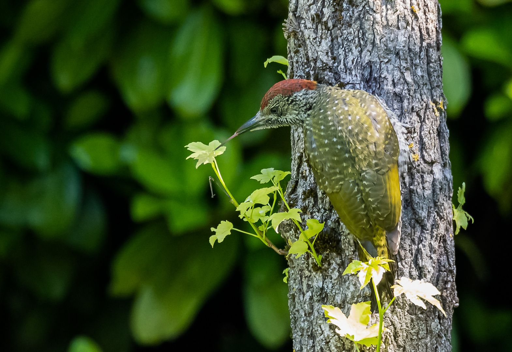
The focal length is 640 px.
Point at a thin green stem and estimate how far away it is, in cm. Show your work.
Position in the image: (251, 224)
Endpoints: (211, 164), (280, 254)
Apparent size = √((280 - 211)² + (254 - 164)²) = 113 px
Physical size ≈ 12.0 cm
Depth = focal length × physical size / apparent size = 640 × 12.0 / 113 = 68.0 cm
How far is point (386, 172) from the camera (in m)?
0.62
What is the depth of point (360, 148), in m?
0.61
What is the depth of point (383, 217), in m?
0.62
